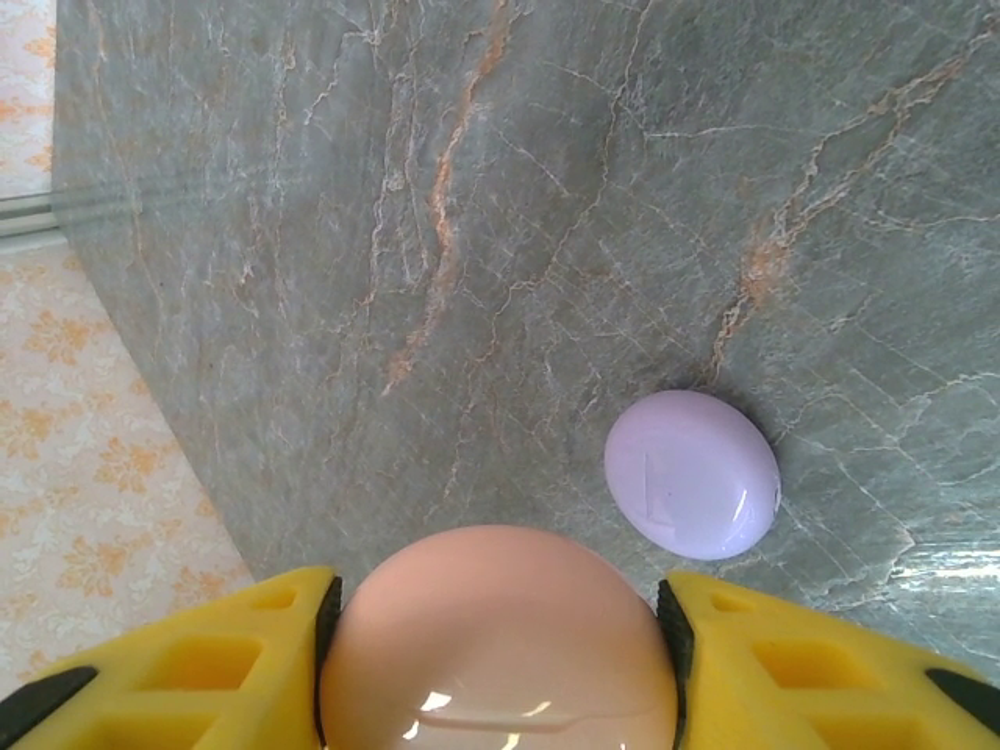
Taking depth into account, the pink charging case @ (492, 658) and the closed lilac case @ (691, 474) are 10.1 cm apart.
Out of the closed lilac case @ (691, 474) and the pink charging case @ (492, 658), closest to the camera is the pink charging case.
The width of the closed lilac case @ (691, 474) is 4.8 cm.
